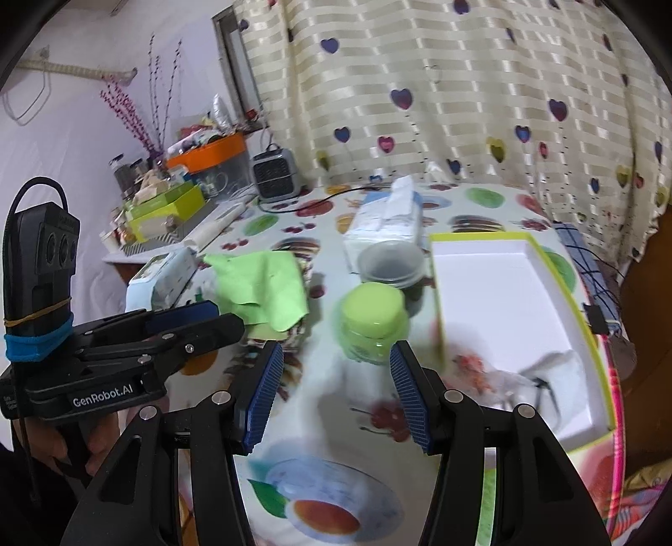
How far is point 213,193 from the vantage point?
0.790m

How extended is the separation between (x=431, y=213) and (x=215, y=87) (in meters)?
0.882

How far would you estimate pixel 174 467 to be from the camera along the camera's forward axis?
5.2 cm

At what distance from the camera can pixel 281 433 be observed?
19.2cm

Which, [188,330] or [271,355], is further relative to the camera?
[188,330]

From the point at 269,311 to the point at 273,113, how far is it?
24.61 inches

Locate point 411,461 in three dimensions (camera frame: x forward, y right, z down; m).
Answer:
(0.153, 0.058, 0.135)

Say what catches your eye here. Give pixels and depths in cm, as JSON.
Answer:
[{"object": "tray", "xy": [504, 294], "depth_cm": 25.1}]

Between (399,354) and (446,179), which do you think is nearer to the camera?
(399,354)

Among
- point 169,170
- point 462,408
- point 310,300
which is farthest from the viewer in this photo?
point 169,170

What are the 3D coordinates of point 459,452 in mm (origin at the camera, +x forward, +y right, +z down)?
(51, 33, 44)

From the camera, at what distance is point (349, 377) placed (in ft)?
0.740

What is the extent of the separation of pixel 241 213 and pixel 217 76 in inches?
23.31

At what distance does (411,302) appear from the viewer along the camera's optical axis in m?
0.277

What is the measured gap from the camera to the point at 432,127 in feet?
1.852

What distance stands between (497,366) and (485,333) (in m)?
0.040

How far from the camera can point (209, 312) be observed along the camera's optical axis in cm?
18.4

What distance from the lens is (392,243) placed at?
0.270 meters
